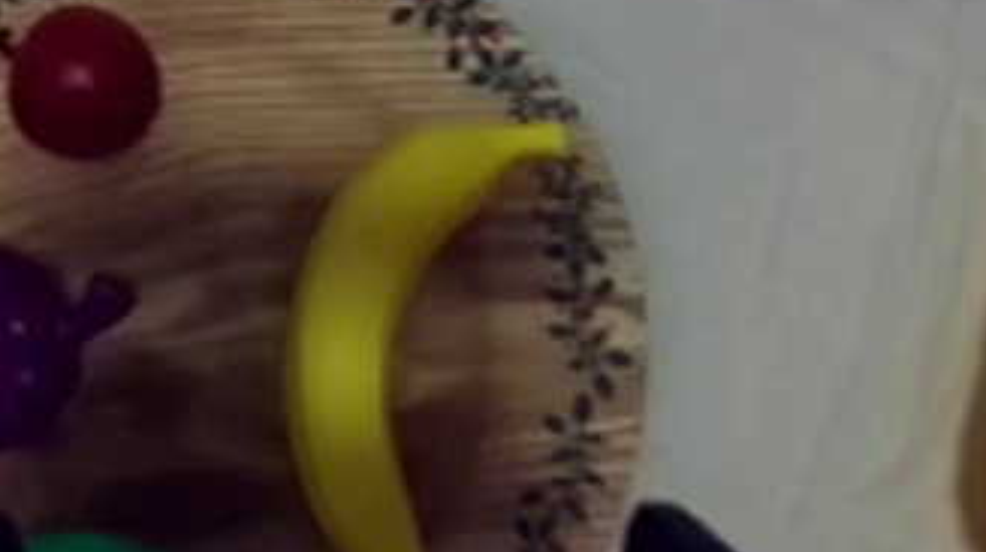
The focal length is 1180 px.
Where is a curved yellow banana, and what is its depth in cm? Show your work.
Location: (363, 351)
Opposite edges: (325, 532), (465, 121)
Apparent span = sqrt((465 - 325)^2 + (532 - 121)^2) = 434 px
Physical span: about 12.7 cm
Depth = focal length * physical span / apparent span = 1180 * 12.7 / 434 = 34.5 cm
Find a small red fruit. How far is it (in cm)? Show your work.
Location: (82, 79)
Opposite edges: (82, 7), (82, 158)
Apparent span = 158 - 7 = 151 px
Physical span: about 4.6 cm
Depth = focal length * physical span / apparent span = 1180 * 4.6 / 151 = 35.9 cm
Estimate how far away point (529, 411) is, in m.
0.357
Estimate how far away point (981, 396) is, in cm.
37.0
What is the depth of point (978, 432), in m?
0.369
